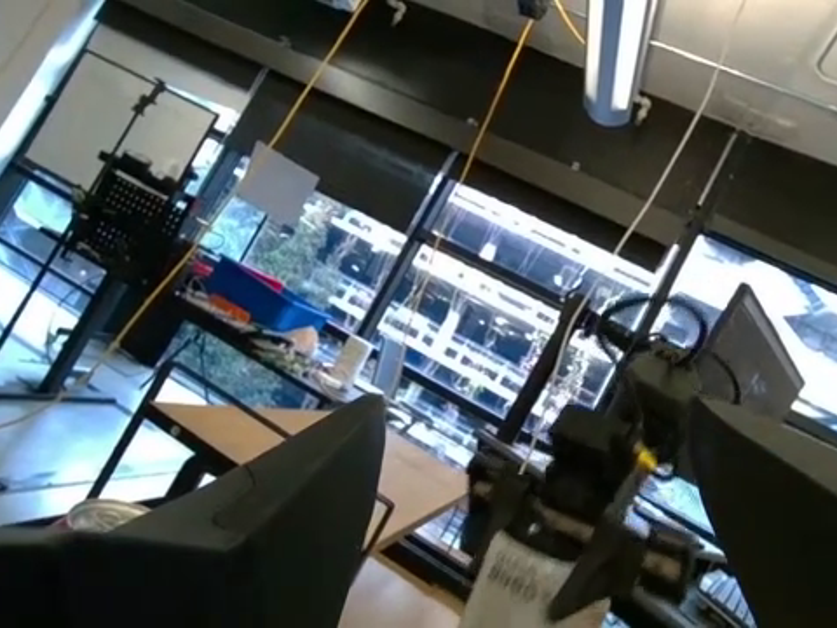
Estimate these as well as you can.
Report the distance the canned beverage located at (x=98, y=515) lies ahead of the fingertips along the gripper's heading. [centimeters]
14.0
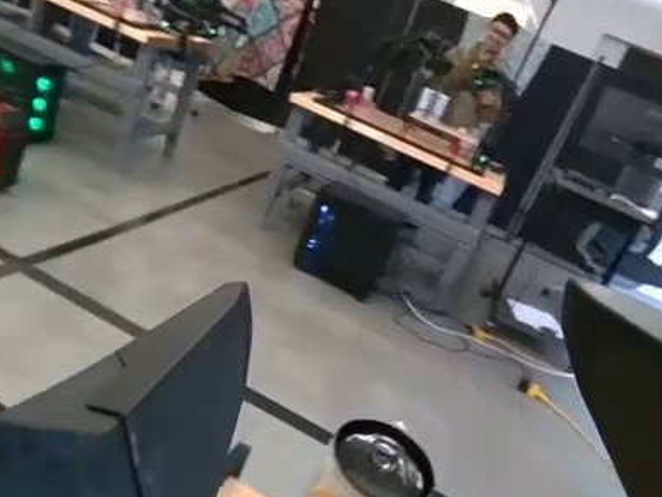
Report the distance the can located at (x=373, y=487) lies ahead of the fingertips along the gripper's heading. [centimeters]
10.6
